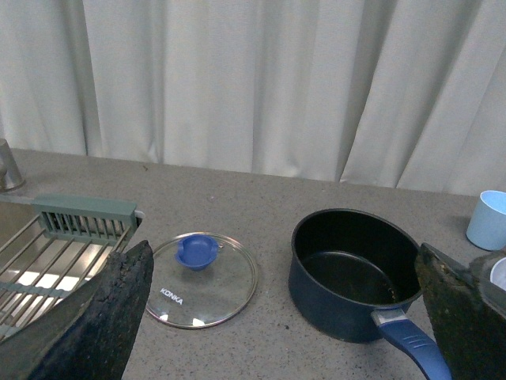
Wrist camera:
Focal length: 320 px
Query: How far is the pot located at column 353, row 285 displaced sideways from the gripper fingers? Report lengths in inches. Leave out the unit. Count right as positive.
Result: 5.4
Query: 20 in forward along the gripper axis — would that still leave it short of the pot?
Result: Nope.
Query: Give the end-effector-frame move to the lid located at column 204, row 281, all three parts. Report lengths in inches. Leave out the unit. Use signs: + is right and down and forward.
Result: -3.1, 10.5, 9.9
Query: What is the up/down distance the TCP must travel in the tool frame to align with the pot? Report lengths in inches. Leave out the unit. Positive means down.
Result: 10.8
